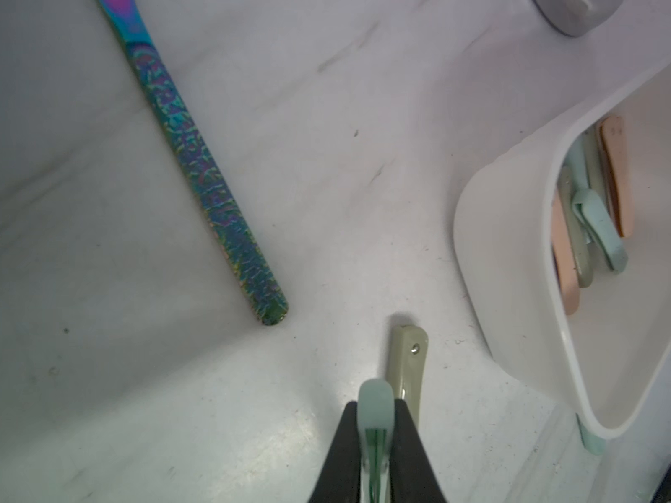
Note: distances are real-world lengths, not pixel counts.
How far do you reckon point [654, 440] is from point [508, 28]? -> 50.8 centimeters
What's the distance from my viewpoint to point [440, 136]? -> 16.3 centimeters
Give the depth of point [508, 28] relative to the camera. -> 18.5 centimeters
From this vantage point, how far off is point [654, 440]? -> 32.9 centimeters
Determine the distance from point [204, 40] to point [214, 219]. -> 6.5 centimeters
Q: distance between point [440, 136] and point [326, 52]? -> 7.7 centimeters
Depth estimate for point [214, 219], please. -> 11.3 centimeters
